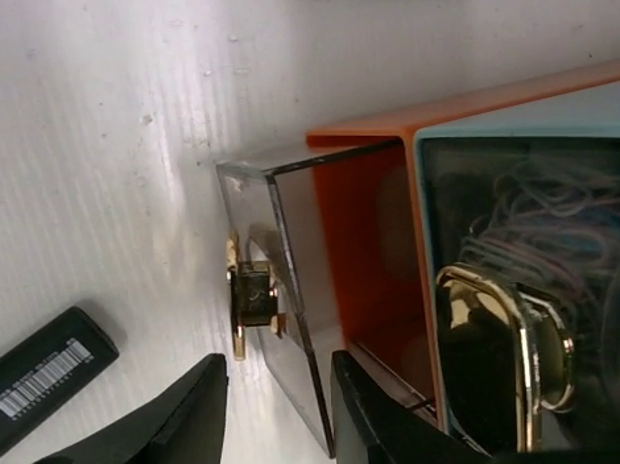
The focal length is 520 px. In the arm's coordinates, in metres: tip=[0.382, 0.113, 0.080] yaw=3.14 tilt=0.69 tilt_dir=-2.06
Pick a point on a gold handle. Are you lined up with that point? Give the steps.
Gold handle: pixel (248, 299)
Spot straight below the gripper: (231, 311)
Gap right in the picture ≈ -0.005 m, after correcting for the viewing angle (in raw pixels, the point is right of the landing spot)
Gap up in the picture ≈ 0.017 m
Picture right, in the arm's axes = (cos(yaw), sin(yaw)) = (cos(3.14), sin(3.14)) = (-1.000, 0.002)
Picture up, in the arm's axes = (-sin(yaw), cos(yaw)) = (-0.002, -1.000)
Move = gap right * picture right + gap up * picture up = -0.005 * (-1.000, 0.002) + 0.017 * (-0.002, -1.000) = (0.005, -0.017) m
Goal = tip + move = (0.382, 0.113) + (0.005, -0.017) = (0.387, 0.096) m
Distance to move = sqrt(0.005^2 + (-0.017)^2) = 0.018 m
Lined up (within 0.02 m)? 0.018 < 0.02, so yes
